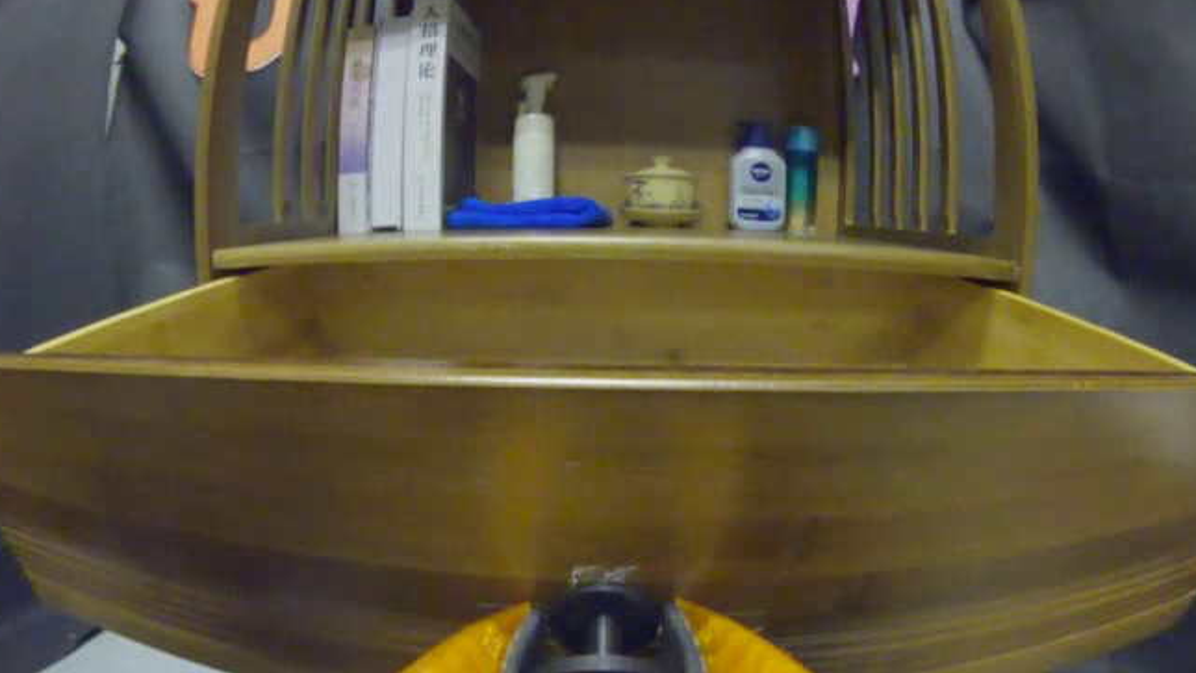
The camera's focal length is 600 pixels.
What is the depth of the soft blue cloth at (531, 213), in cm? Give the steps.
Actual span ≈ 14.3 cm
Edges: (449, 213), (607, 213)
Apparent span = 607 − 449 = 158 px
Depth = focal length × actual span ÷ apparent span = 600 × 14.3 ÷ 158 = 54.3 cm
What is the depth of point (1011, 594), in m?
0.146
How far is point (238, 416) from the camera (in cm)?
12.7
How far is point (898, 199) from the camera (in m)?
0.485
